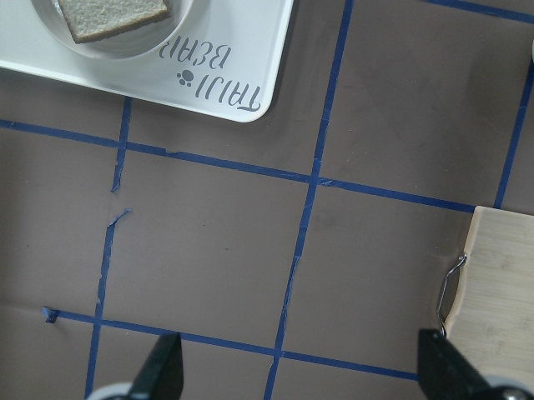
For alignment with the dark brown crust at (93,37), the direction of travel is left.
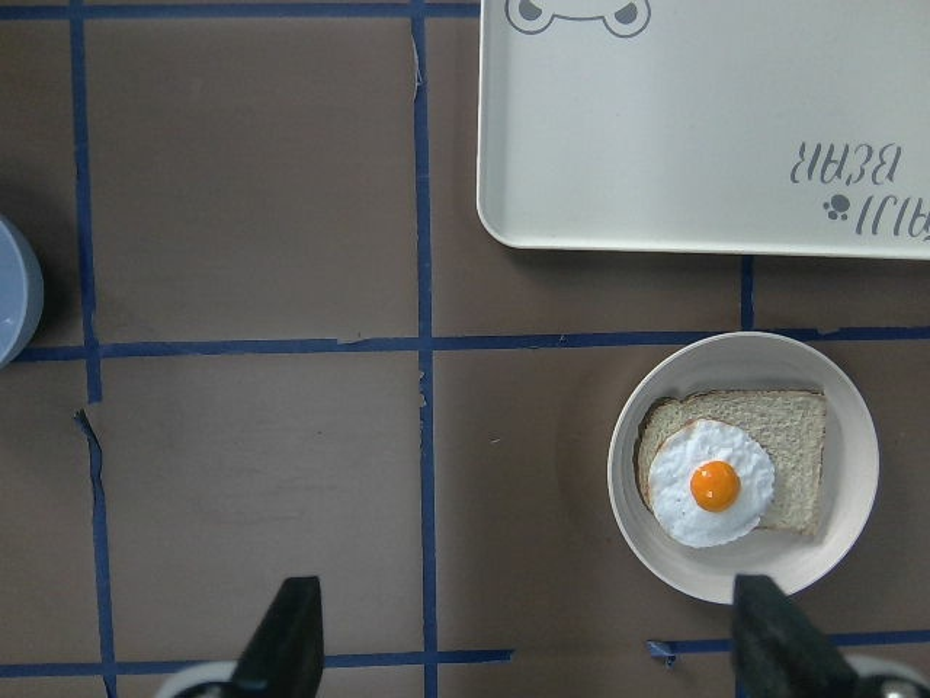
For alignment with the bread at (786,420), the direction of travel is right.
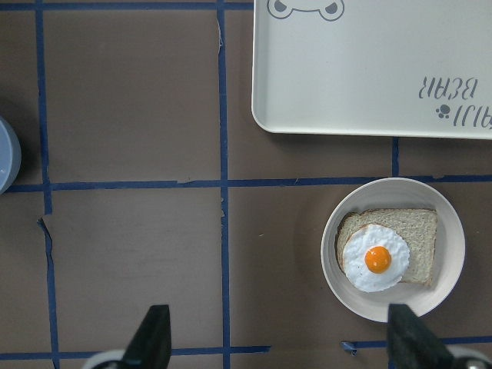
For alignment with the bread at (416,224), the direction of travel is right.
